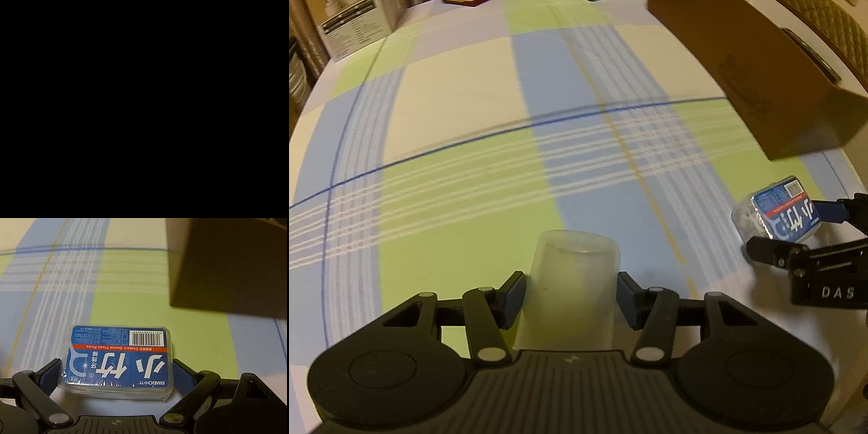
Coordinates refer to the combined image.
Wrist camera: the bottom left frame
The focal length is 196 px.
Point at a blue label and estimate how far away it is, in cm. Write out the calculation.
Pixel: (119, 361)
Opposite edges: (67, 355), (167, 358)
Apparent size = sqrt((167 - 67)**2 + (358 - 355)**2) = 100 px
Physical size ~ 6.7 cm
Distance = focal length * physical size / apparent size = 196 * 6.7 / 100 = 13.1 cm
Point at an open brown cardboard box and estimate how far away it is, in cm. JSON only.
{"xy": [234, 259], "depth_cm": 12.7}
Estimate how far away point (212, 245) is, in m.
0.121
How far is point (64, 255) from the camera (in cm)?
25.1
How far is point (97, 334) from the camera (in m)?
0.136
